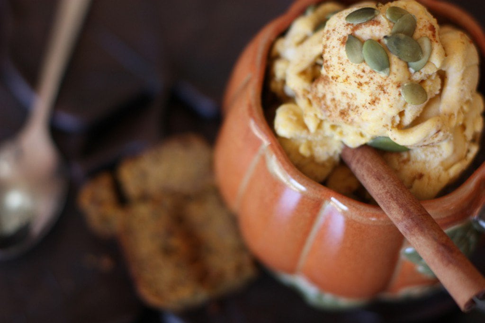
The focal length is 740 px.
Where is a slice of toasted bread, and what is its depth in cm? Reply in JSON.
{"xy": [170, 224], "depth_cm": 36.0}
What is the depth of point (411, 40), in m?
0.248
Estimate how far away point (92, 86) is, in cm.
39.1
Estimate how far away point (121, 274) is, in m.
0.354
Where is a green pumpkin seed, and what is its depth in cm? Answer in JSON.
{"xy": [386, 144], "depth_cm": 26.5}
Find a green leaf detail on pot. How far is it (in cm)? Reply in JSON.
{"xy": [456, 236], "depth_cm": 27.8}
